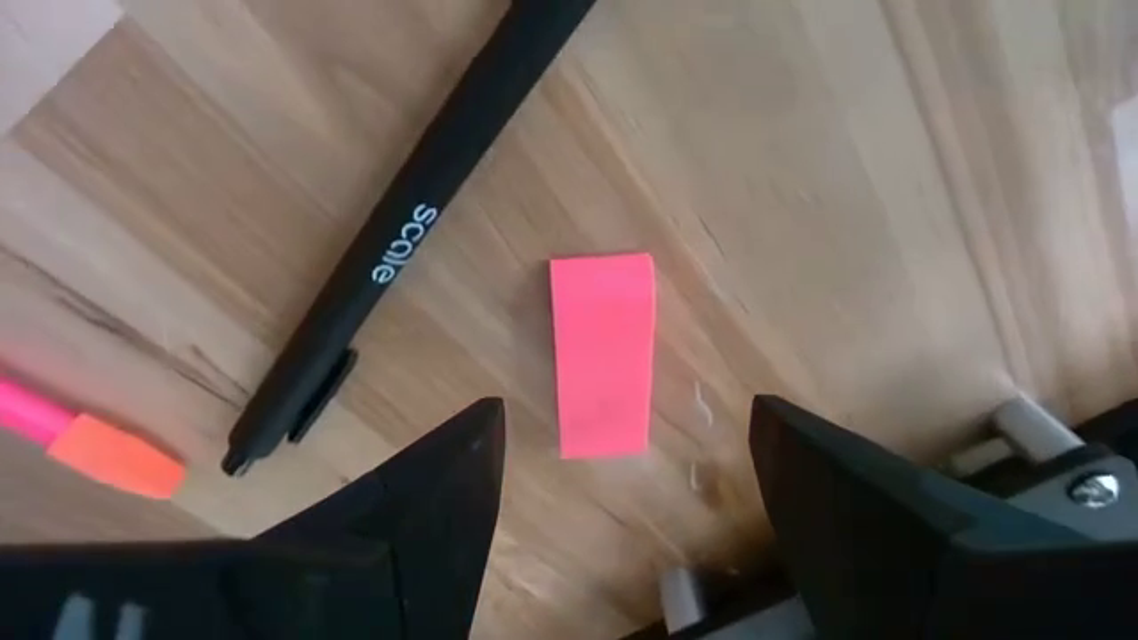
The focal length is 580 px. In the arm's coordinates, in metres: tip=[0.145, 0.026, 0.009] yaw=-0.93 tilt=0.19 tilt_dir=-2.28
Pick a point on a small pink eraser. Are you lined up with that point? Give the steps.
Small pink eraser: pixel (601, 285)
Spot straight below the gripper: (623, 356)
Offset right in the image ≈ -0.005 m
Offset up in the image ≈ 0.016 m
Image right, in the arm's axes = (cos(yaw), sin(yaw)) = (cos(-0.93), sin(-0.93)) = (0.598, -0.802)
Image up, in the arm's axes = (-sin(yaw), cos(yaw)) = (0.802, 0.598)
Move = offset right × image right + offset up × image up = -0.005 × (0.598, -0.802) + 0.016 × (0.802, 0.598) = (0.010, 0.014) m
Goal = tip + move = (0.145, 0.026) + (0.010, 0.014) = (0.155, 0.040) m
Distance to move = √(0.010² + 0.014²) = 0.017 m
Lined up (within 0.02 m)? 0.017 < 0.02, so yes
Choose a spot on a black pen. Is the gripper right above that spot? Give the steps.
Black pen: pixel (400, 221)
Spot straight below the gripper: (623, 356)
Offset right in the image ≈ -0.041 m
Offset up in the image ≈ 0.035 m
Image right, in the arm's axes = (cos(yaw), sin(yaw)) = (cos(-0.93), sin(-0.93)) = (0.598, -0.802)
Image up, in the arm's axes = (-sin(yaw), cos(yaw)) = (0.802, 0.598)
Move = offset right × image right + offset up × image up = -0.041 × (0.598, -0.802) + 0.035 × (0.802, 0.598) = (0.004, 0.054) m
Goal = tip + move = (0.145, 0.026) + (0.004, 0.054) = (0.149, 0.080) m
Distance to move = √(0.004² + 0.054²) = 0.054 m
Lined up (within 0.02 m)? 0.054 ≥ 0.02, so no
